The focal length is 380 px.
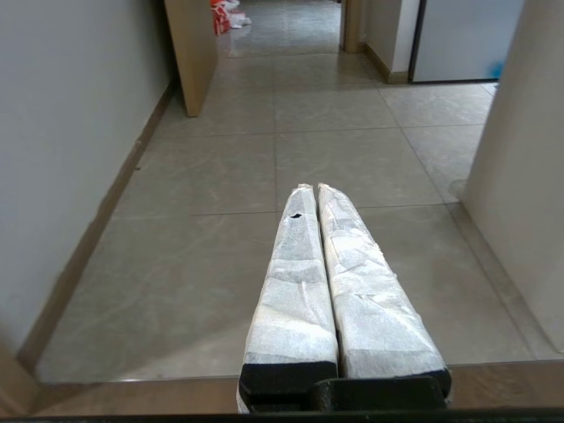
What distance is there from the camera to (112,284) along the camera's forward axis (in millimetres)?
1128

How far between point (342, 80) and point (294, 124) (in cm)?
67.1

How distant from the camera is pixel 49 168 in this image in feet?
3.46

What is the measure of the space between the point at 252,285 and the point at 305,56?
2171mm

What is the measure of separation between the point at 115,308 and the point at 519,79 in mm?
1263

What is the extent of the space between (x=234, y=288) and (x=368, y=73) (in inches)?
75.18

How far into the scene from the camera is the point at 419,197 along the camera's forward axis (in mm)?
1428

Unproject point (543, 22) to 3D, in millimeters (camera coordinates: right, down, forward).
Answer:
(624, -452, 912)

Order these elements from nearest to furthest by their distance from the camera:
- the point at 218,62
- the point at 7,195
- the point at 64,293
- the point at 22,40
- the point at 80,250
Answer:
the point at 7,195
the point at 22,40
the point at 64,293
the point at 80,250
the point at 218,62

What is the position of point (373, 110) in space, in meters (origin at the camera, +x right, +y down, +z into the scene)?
(0.485, -0.533, 2.036)

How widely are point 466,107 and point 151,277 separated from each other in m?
1.79

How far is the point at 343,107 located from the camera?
2076 mm

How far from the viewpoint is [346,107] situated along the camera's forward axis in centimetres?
207.4

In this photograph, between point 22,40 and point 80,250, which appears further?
point 80,250

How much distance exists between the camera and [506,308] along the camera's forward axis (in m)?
1.02

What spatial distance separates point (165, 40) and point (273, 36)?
133.4 centimetres

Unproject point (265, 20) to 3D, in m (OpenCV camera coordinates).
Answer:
(-0.163, -1.857, 3.732)

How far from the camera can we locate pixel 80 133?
122.7 cm

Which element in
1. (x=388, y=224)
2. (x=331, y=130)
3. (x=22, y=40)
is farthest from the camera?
(x=331, y=130)

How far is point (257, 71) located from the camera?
256.0cm

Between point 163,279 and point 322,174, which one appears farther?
point 322,174

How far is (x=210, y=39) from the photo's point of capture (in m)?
2.51
